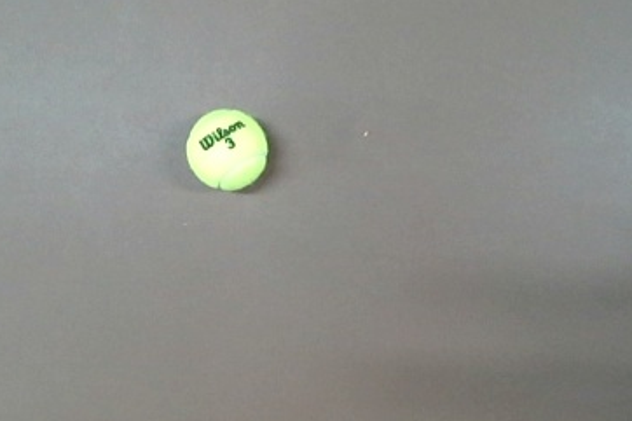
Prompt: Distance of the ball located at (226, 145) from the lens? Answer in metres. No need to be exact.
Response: 0.56 metres.

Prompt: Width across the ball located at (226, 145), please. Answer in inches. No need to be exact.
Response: 3 inches.

